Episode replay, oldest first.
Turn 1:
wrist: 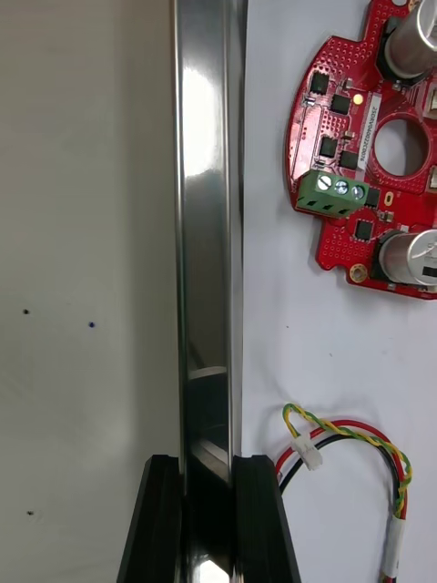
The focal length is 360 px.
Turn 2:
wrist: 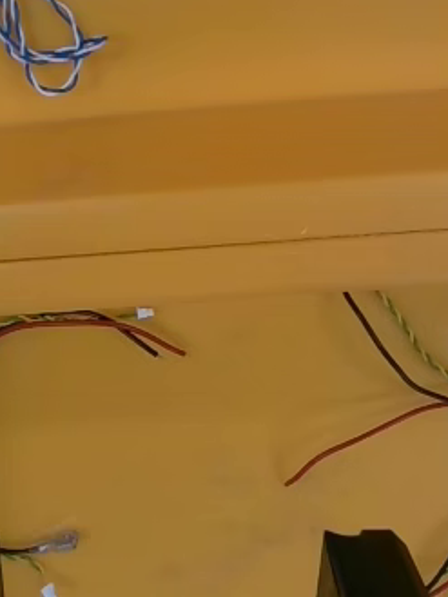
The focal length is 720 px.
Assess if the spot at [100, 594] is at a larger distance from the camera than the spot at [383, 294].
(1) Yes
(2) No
1
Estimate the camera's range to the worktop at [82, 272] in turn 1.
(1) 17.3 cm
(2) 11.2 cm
2
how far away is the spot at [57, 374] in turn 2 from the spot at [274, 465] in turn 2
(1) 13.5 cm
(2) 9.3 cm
2
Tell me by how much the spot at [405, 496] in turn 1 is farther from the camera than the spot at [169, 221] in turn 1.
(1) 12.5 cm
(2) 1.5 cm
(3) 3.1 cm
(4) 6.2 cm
3
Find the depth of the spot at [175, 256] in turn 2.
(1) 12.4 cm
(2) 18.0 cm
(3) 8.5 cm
2
